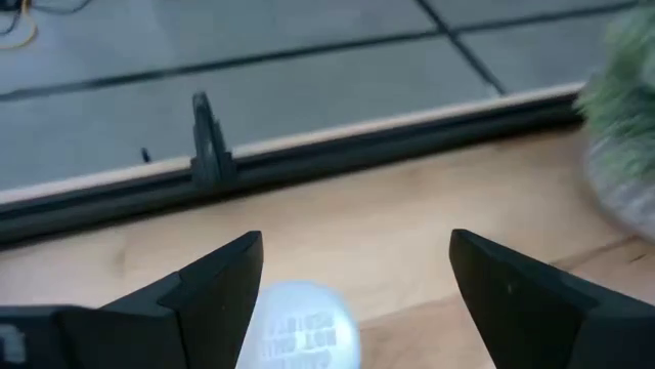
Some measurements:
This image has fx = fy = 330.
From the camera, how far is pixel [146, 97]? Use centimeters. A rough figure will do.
Maybe 117 cm.
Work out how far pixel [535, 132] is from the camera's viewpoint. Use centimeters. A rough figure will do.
I'd say 26 cm.
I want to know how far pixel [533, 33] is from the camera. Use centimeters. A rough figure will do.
About 149 cm from the camera.
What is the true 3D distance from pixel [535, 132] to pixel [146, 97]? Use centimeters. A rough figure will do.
That's roughly 125 cm.
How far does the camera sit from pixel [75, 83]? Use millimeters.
About 1179 mm.
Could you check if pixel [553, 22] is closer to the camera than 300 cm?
yes
